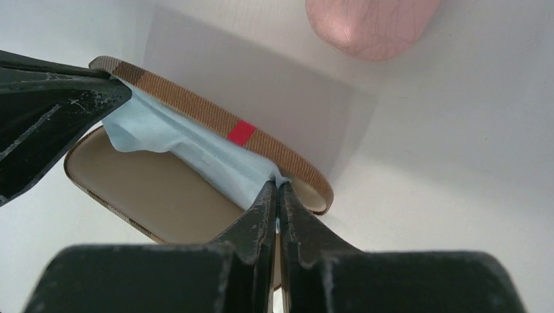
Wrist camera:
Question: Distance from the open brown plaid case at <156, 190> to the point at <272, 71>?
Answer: approximately 0.10 m

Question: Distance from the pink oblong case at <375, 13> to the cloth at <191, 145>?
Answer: approximately 0.12 m

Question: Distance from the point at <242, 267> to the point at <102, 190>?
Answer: approximately 0.17 m

